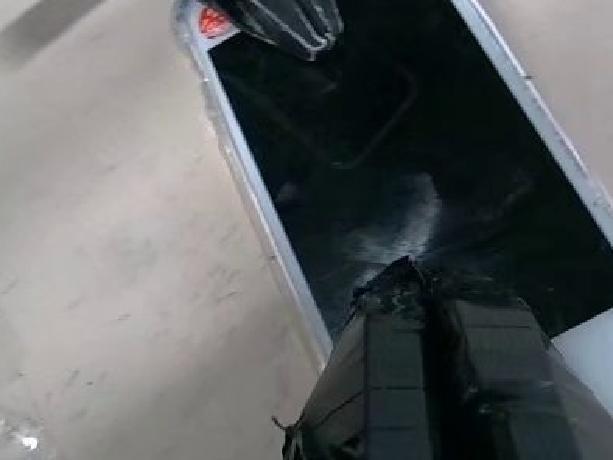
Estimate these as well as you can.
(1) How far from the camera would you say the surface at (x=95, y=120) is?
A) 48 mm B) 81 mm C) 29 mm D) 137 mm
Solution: D) 137 mm
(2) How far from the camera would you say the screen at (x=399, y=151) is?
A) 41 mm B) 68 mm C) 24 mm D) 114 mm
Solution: D) 114 mm
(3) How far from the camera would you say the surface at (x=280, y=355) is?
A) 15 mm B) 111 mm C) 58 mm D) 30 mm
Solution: B) 111 mm
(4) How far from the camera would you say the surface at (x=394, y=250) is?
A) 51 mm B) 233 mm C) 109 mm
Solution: C) 109 mm
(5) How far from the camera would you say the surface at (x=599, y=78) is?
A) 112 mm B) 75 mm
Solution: A) 112 mm
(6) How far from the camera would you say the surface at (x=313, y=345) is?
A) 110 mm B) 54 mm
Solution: A) 110 mm
